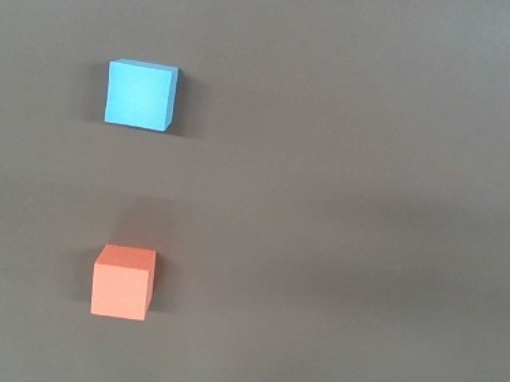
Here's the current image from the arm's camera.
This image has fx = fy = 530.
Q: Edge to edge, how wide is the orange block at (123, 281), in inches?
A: Roughly 2.6 inches.
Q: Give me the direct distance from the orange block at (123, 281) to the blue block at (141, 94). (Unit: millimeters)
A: Roughly 204 millimeters.
